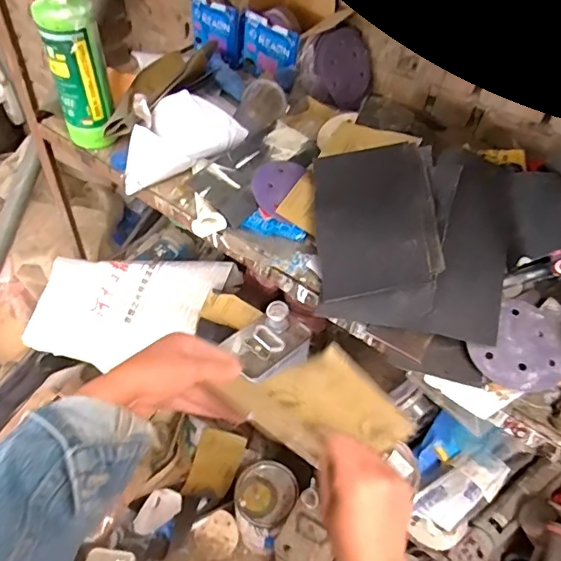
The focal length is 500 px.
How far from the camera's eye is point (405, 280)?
634mm

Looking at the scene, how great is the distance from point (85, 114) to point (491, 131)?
706mm

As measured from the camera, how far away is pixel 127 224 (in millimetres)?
1522

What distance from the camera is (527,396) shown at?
598 millimetres

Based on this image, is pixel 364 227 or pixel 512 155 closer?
pixel 364 227

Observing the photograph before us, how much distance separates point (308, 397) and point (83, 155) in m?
0.592

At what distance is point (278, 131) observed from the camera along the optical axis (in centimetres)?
82.1

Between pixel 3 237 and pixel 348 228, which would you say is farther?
pixel 3 237

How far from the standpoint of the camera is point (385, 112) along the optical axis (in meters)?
0.823

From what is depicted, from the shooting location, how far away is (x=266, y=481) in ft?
4.229

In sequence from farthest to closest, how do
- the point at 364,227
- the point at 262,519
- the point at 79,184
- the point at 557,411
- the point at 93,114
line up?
the point at 79,184 → the point at 262,519 → the point at 93,114 → the point at 364,227 → the point at 557,411

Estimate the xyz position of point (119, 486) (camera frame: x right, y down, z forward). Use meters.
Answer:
(-0.126, 0.161, 0.395)

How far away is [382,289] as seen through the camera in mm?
643

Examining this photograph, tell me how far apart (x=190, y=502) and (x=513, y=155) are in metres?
1.137

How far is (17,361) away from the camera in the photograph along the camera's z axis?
54.61 inches

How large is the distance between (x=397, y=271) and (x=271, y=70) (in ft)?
1.748

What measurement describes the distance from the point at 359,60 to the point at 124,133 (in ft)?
1.519

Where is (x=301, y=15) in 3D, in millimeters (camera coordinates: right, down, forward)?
(43, -537, 1021)

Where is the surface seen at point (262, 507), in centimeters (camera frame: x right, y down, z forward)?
(-4.5, 56.8, 125.8)

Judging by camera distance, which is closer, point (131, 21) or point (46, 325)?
point (46, 325)

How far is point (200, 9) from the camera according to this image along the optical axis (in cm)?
100.5

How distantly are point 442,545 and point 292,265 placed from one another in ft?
1.953

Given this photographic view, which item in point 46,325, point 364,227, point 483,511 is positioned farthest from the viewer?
point 46,325
